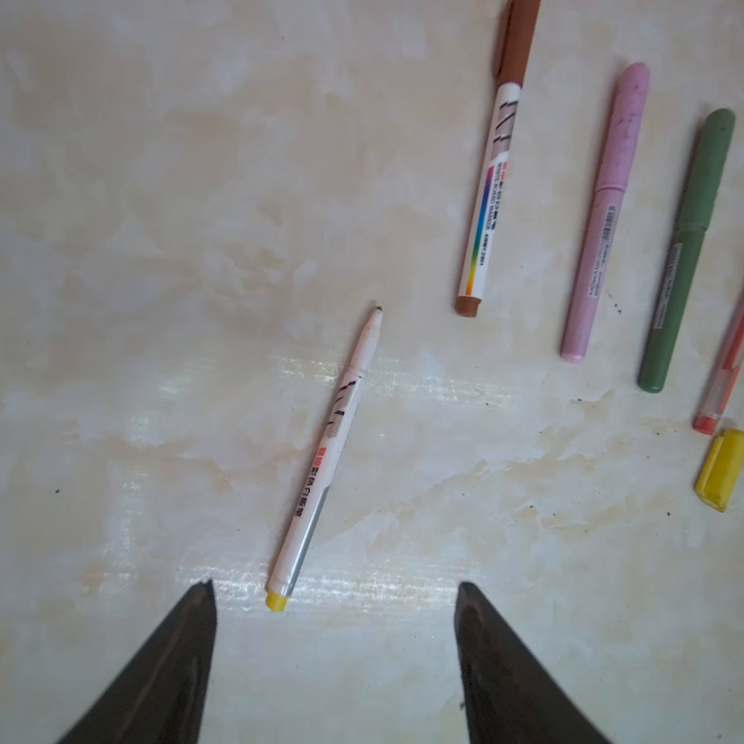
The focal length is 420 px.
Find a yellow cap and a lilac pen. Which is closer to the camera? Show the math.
Yellow cap: at (730, 447), depth ≈ 22.7 cm
Lilac pen: at (635, 81), depth ≈ 20.0 cm
Compare the depths: 20.0 < 22.7
Closer: lilac pen
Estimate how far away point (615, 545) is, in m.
0.224
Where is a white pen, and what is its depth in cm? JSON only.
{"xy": [287, 566], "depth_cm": 18.5}
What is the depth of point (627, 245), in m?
0.217
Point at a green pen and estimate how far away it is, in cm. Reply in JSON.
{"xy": [709, 159], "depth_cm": 21.2}
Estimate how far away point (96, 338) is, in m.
0.167
